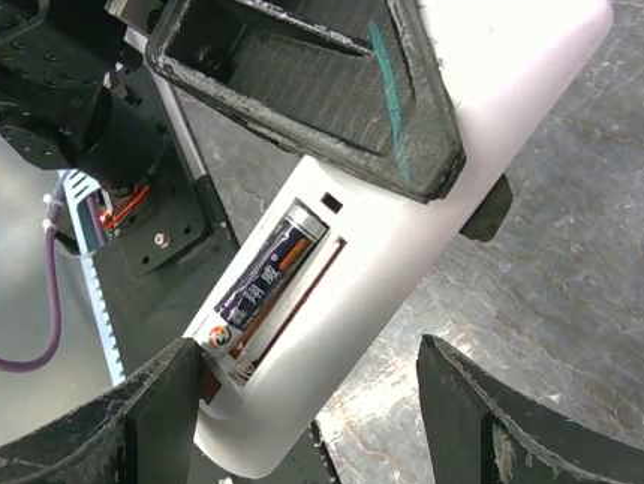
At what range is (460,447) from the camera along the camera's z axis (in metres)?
0.103

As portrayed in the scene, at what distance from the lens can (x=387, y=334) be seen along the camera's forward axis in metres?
0.340

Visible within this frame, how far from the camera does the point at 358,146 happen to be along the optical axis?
0.405 feet

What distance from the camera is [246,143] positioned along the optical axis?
1.433ft

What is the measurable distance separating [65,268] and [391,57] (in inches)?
16.61

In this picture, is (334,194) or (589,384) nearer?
(334,194)

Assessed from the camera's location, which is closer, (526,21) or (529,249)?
(526,21)

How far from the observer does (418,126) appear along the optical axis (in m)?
0.116

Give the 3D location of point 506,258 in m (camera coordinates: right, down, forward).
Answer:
(0.102, 0.009, 0.325)

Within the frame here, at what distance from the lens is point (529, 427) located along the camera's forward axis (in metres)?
0.086

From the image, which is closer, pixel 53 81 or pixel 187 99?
pixel 53 81

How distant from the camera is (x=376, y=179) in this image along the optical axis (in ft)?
0.399

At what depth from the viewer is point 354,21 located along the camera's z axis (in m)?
0.134

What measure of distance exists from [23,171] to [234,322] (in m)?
0.486

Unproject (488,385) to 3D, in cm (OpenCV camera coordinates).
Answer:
(3.1, 2.7, 10.7)

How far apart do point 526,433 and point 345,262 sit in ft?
0.190

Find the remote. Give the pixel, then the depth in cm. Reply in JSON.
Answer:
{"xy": [483, 98], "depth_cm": 12.1}

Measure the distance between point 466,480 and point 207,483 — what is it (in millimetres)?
291
